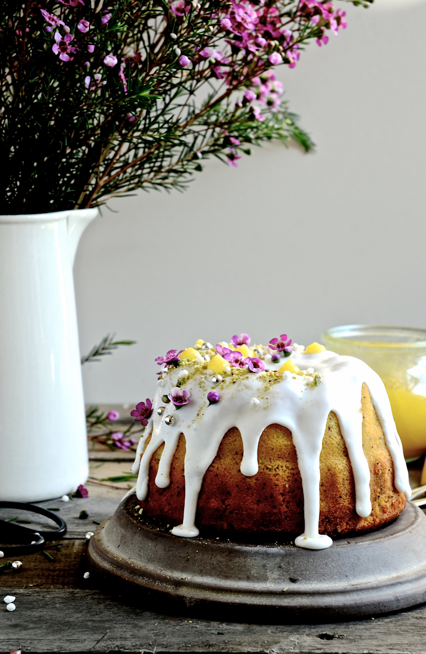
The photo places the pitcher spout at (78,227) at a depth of 86.2cm.
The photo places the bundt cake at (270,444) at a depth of 66.2cm.
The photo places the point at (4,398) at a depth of 80.8cm.
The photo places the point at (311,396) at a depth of 66.5cm.
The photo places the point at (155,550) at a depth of 66.1cm.
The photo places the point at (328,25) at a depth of 85.0cm.
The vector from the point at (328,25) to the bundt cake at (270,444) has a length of 38.4cm.
